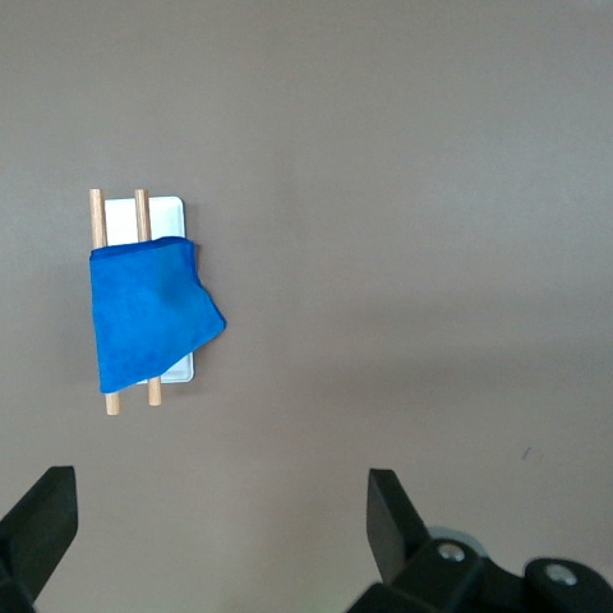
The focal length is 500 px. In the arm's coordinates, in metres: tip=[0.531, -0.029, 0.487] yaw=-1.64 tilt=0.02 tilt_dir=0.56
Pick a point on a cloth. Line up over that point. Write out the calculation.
Cloth: pixel (156, 313)
Spot straight below the gripper: (250, 333)
Error right in the picture ≈ -0.101 m
Error up in the picture ≈ 0.035 m
Picture right, in the arm's axes = (cos(yaw), sin(yaw)) = (cos(-1.64), sin(-1.64)) = (-0.069, -0.998)
Picture up, in the arm's axes = (-sin(yaw), cos(yaw)) = (0.998, -0.069)
Move = error right * picture right + error up * picture up = -0.101 * (-0.069, -0.998) + 0.035 * (0.998, -0.069) = (0.042, 0.098) m
New position = tip + move = (0.531, -0.029) + (0.042, 0.098) = (0.573, 0.069) m
Distance to move = sqrt(0.042^2 + 0.098^2) = 0.107 m
Lined up before moving (within 0.02 m)? 0.107 >= 0.02, so no
